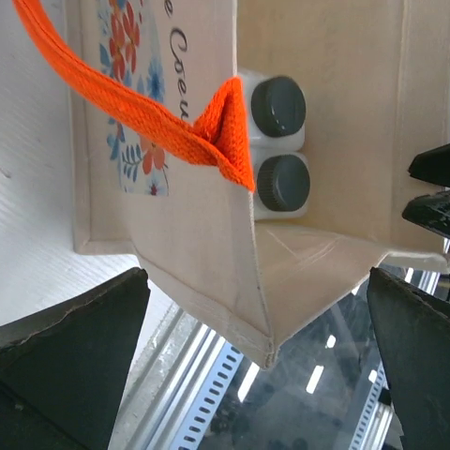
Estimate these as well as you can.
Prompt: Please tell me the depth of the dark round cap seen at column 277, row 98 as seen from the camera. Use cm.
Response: 21.4

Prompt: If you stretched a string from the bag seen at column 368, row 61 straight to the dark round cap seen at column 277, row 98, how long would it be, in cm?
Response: 7.2

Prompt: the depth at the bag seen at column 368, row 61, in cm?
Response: 23.6

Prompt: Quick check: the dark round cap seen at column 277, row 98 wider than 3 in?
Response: no

